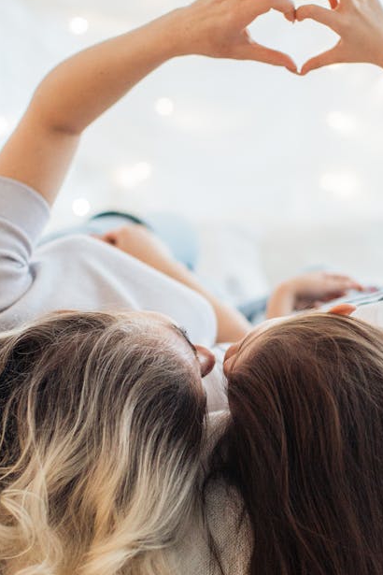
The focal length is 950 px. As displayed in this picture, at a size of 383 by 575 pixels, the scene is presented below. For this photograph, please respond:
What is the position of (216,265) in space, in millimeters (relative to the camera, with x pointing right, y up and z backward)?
(51, 43, -1946)

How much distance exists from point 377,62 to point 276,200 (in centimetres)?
159

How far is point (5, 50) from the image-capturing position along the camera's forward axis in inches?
99.5

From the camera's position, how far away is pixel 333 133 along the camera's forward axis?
8.43 ft

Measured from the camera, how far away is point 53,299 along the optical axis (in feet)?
3.56

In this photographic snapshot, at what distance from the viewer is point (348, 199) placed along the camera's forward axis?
102 inches

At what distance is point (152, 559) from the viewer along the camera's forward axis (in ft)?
2.20

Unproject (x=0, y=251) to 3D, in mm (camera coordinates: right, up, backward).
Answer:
(-210, 40, -1054)

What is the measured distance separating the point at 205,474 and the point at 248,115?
77.1 inches

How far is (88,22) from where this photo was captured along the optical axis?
8.34ft

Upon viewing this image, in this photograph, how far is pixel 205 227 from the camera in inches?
83.4

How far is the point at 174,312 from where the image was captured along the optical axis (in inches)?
46.4

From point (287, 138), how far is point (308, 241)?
590mm

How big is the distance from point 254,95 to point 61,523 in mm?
2042

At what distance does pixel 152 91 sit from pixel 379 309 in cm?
165

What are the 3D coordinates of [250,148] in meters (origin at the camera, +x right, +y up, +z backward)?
(0.16, 0.38, -2.61)

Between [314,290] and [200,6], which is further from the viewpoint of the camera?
[314,290]

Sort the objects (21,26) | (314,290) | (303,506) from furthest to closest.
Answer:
(21,26), (314,290), (303,506)

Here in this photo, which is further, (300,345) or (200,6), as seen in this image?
(200,6)

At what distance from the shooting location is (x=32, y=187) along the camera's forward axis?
42.7 inches

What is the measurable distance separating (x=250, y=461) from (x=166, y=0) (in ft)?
6.50

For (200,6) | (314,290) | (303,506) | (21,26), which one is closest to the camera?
(303,506)

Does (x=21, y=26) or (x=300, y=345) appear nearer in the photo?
(x=300, y=345)
